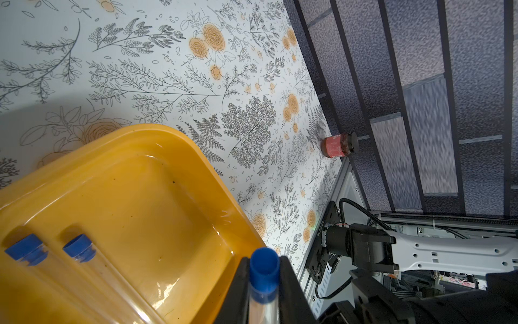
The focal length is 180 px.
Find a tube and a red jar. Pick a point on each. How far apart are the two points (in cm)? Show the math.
Tube: at (265, 262), depth ≈ 8.4 cm
Red jar: at (338, 145), depth ≈ 47.7 cm
Difference across the image ≈ 21.6 cm
Depth difference = 47.7 − 8.4 = 39.3 cm
Straight-line distance = √(difference across the image² + depth difference²) = √(21.6² + 39.3²) = 44.8 cm
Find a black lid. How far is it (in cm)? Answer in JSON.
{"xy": [353, 137], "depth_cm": 47.0}
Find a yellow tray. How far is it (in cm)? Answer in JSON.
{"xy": [137, 190], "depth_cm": 19.7}
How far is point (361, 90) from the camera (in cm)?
52.6
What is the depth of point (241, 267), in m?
0.08
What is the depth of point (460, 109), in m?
0.44
